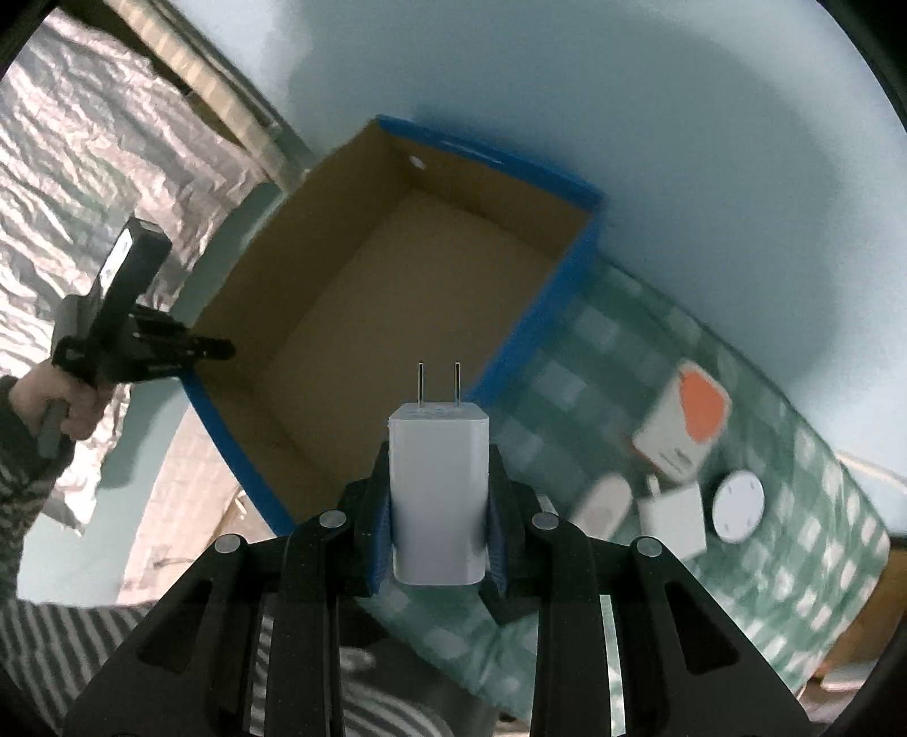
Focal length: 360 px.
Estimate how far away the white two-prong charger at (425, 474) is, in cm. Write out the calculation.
True size ≈ 2.6 cm
Opposite edges: (389, 474), (488, 474)
Size in pixels = 488 - 389 = 99 px
Depth = focal length · true size / size in pixels = 360 · 2.6 / 99 = 9.5 cm
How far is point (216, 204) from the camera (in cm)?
53.3
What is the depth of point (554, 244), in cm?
30.6
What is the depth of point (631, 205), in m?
0.215
